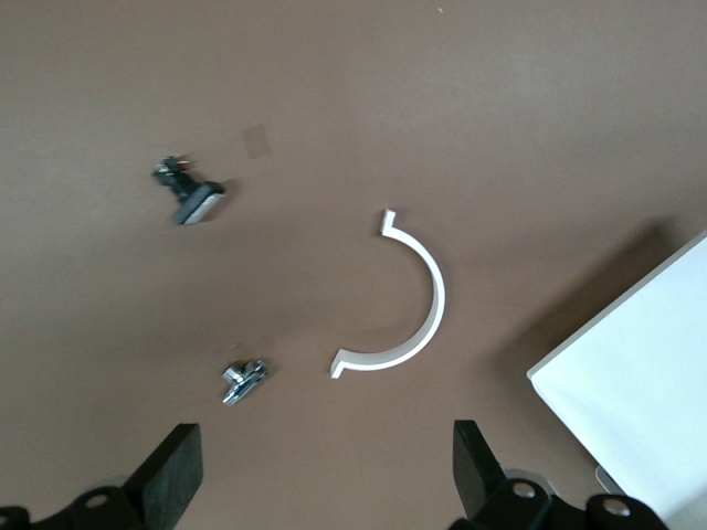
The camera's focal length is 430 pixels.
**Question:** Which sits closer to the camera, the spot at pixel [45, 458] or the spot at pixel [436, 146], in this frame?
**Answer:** The spot at pixel [436, 146]

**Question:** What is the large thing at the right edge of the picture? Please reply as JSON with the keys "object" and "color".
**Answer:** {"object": "flat-topped box or panel with a corner showing", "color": "white"}

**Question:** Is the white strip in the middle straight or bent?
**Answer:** Bent into an arc

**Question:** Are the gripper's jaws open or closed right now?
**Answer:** Open, jaws wide apart

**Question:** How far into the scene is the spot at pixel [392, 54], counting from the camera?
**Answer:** Roughly 16.1 inches

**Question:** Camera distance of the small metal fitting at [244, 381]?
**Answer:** Roughly 18.8 inches

